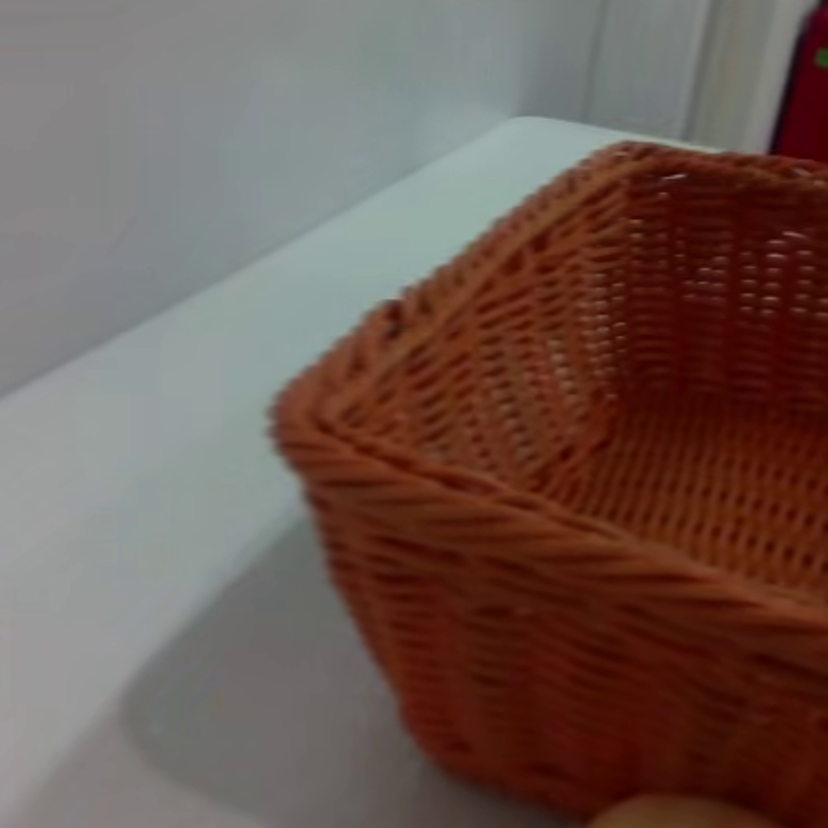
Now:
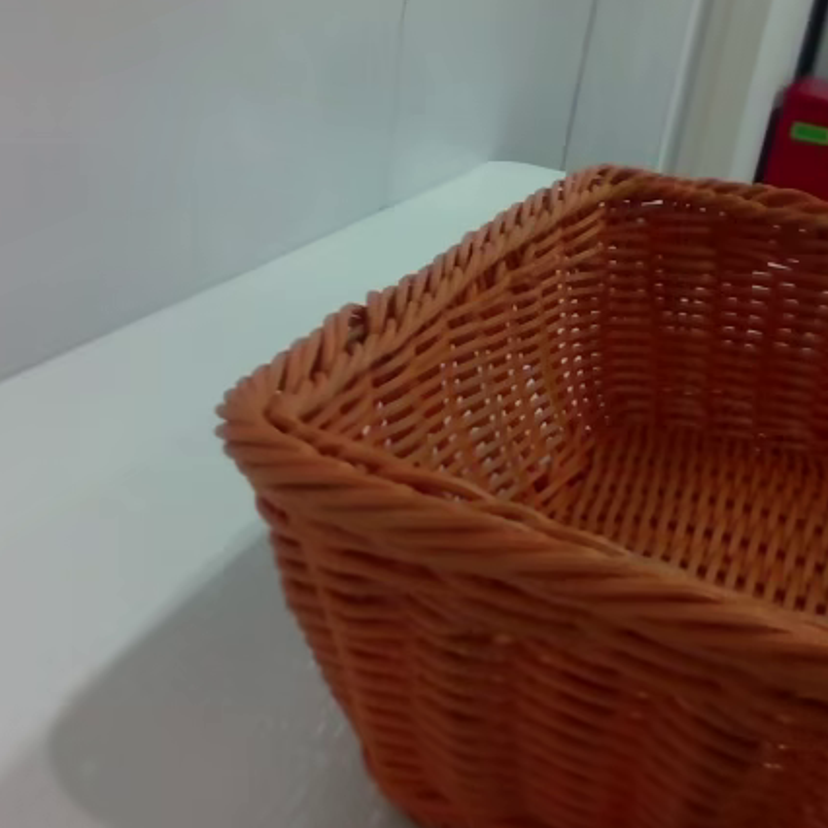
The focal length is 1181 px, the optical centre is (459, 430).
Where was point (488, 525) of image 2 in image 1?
[507, 516]
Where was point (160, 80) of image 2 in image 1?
[199, 70]
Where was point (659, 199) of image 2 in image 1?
[680, 173]
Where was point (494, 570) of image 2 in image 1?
[511, 555]
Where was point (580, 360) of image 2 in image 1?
[604, 331]
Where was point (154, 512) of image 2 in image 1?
[210, 485]
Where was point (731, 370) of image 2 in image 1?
[749, 335]
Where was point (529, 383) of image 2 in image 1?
[554, 358]
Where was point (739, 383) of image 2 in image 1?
[757, 348]
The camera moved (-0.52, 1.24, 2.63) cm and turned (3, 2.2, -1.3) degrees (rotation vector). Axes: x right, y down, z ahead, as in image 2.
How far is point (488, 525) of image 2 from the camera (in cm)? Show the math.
Match in image 1: (507, 516)
Lens distortion: small
Corrected for the turn = (507, 516) rotated by (-3, -2.2, 1.3) degrees = (459, 579)
Parallax in y = 579 - 525 = 54 px
Pixels from centre = 579 - 430 = 149 px
Depth = (focal length * move down - pixels from centre * move ahead) / parallax = (1181 * 1.24 - 149 * 2.63) / 54 = (1464.44 - 391.87) / 54 = 1072.57 / 54 = 19.9 cm
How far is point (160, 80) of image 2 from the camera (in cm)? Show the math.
Match in image 1: (199, 70)
Lens distortion: small
Corrected for the turn = (199, 70) rotated by (-3, -2.2, 1.3) degrees = (163, 127)
Parallax in y = 127 - 80 = 47 px
Pixels from centre = 127 - 430 = -303 px
Depth = (focal length * move down - pixels from centre * move ahead) / parallax = (1181 * 1.24 - (-303) * 2.63) / 47 = (1464.44 - (-796.89)) / 47 = 2261.33 / 47 = 48.1 cm
